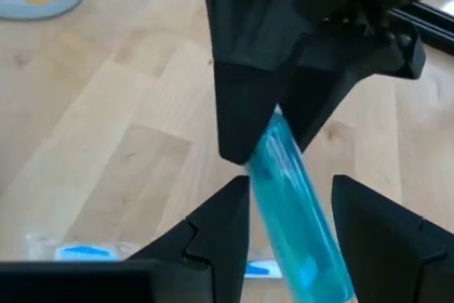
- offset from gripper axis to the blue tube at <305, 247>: Right: 0.006 m / down: 0.022 m
